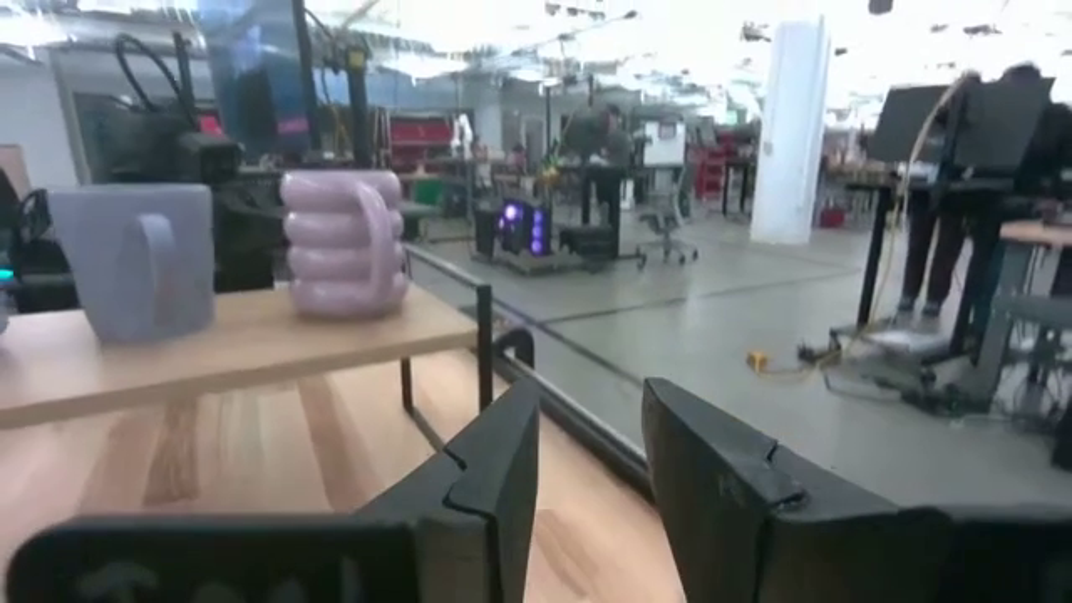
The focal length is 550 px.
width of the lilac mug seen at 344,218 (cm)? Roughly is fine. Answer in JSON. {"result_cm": 8}
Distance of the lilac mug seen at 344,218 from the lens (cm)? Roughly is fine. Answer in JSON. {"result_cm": 38}
